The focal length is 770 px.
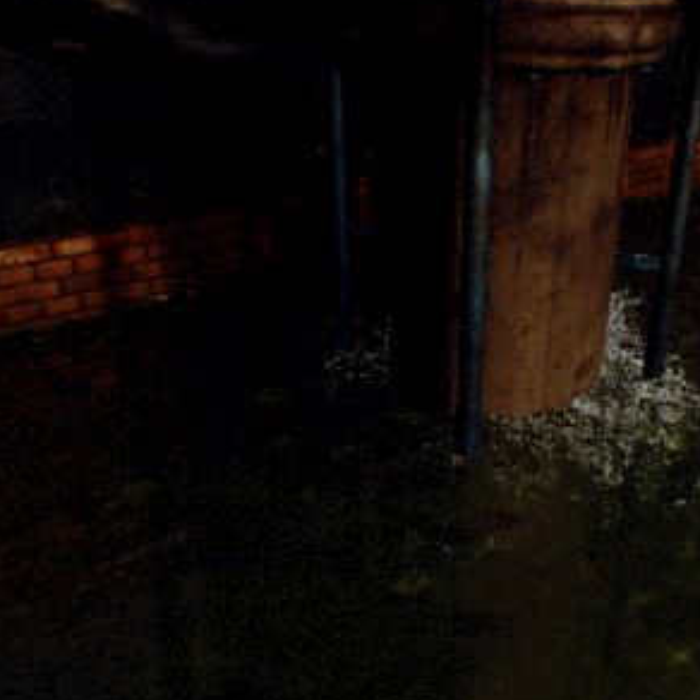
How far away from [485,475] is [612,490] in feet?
14.7

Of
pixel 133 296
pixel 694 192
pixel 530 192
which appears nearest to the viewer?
pixel 530 192

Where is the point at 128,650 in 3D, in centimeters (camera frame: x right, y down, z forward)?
(-129, 184, 541)

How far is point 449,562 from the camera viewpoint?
375 centimetres

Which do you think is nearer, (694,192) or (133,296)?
(133,296)

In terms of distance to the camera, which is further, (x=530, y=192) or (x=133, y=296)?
(x=133, y=296)

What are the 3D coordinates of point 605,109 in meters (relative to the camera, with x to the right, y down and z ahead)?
(0.97, -0.91, 2.70)

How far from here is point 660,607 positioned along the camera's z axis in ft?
22.2

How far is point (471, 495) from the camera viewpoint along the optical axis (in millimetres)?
3139

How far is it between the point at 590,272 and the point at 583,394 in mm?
620

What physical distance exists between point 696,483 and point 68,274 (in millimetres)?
6395

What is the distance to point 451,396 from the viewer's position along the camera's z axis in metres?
3.31

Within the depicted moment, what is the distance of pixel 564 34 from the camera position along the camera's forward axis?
2.35m

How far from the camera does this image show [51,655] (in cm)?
516

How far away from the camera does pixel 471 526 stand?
322 cm

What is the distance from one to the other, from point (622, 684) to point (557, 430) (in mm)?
4043

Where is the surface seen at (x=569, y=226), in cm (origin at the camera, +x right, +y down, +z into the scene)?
(86, -48, 287)

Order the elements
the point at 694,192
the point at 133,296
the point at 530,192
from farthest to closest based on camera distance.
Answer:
the point at 694,192
the point at 133,296
the point at 530,192

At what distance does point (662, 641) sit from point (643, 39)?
573 cm

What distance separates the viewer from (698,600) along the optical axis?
6.81m

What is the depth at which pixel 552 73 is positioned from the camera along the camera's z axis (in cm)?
256

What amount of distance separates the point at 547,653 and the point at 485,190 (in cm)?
271
